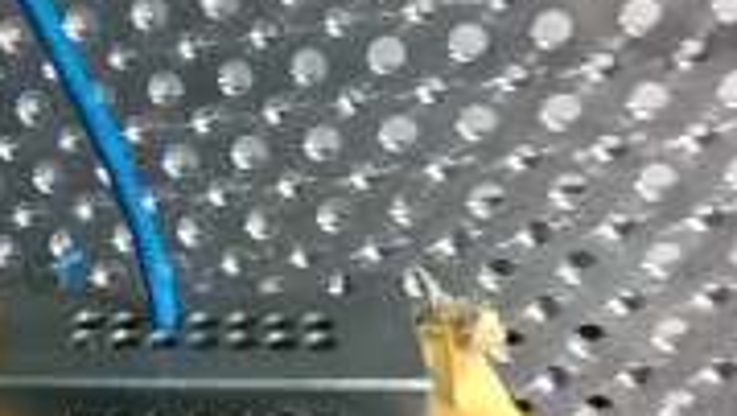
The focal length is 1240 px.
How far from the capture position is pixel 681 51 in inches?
12.13

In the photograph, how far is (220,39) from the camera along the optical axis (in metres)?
0.326

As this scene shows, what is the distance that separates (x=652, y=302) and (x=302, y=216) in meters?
0.092

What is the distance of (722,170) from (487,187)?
55mm

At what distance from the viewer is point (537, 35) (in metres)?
0.311

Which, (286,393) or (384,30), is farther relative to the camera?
(384,30)

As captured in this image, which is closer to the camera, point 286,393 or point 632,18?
point 286,393

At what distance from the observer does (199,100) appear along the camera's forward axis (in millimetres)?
332

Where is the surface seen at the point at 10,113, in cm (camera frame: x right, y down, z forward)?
(-10.1, -2.7, 34.3)

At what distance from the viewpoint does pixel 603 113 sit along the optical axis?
12.35 inches

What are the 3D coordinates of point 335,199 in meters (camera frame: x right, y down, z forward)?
(-0.009, -0.002, 0.333)

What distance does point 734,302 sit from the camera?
1.050 feet

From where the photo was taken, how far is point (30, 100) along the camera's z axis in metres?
0.343

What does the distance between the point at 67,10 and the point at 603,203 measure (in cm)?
14.8

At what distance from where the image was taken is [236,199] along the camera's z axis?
33.8cm

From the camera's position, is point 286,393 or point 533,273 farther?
point 533,273

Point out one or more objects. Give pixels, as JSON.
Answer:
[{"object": "perforated metal connector", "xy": [199, 372]}]
